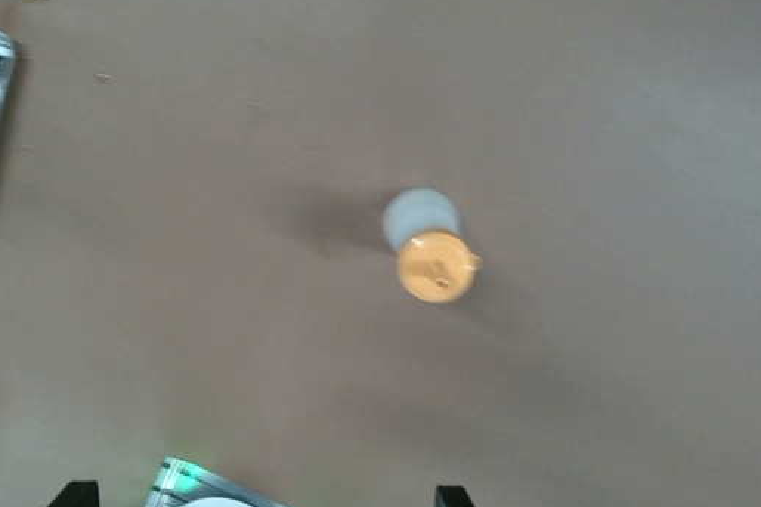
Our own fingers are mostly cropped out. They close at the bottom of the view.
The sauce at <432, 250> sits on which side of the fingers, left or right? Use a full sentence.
Relative to the end effector, the sauce at <432, 250> falls on the right.
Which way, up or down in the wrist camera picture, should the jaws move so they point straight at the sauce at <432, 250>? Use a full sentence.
In the camera picture, the jaws need to travel toward the sauce at <432, 250> by going up.
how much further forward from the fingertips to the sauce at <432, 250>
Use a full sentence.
Depth-wise, along the approach, the sauce at <432, 250> lies in front of the fingers by 255 millimeters.
